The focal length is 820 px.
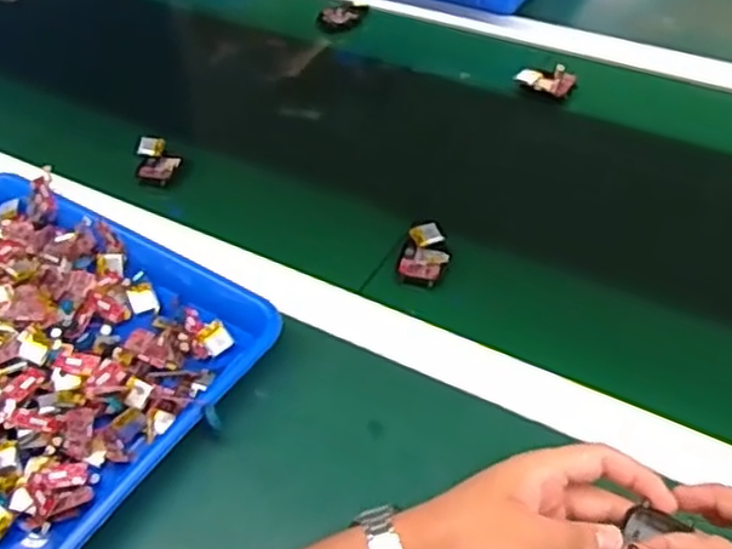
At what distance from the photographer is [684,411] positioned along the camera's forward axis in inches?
23.24

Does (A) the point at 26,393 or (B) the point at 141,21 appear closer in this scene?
(A) the point at 26,393

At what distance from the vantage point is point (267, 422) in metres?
0.53

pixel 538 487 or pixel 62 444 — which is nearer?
pixel 538 487

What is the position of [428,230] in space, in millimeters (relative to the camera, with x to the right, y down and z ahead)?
(48, -34, 643)

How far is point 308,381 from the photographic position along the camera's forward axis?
54.9 centimetres

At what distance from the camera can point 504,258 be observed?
0.62 metres

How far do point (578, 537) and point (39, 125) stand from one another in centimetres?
159.4

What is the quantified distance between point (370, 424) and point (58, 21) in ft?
4.58

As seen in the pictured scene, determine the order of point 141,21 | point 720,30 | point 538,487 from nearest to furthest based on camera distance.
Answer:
1. point 538,487
2. point 720,30
3. point 141,21

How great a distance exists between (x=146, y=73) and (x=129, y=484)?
1.53 metres

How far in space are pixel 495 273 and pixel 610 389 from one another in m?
0.12

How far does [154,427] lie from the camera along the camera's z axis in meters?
0.52

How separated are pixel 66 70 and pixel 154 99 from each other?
0.787ft

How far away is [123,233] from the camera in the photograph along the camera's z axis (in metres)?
0.63

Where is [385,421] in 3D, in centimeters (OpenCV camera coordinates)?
(1.3, 9.5, 53.4)

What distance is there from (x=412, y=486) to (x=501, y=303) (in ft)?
0.54

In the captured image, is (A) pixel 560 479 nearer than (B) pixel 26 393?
Yes

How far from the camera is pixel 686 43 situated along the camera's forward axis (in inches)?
36.78

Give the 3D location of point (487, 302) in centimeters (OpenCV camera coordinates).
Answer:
(9.0, 2.1, 61.4)

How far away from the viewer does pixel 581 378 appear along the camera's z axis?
0.61 meters

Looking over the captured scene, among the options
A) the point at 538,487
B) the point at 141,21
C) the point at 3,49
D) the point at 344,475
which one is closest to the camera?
the point at 538,487

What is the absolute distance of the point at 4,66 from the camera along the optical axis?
160.5 cm
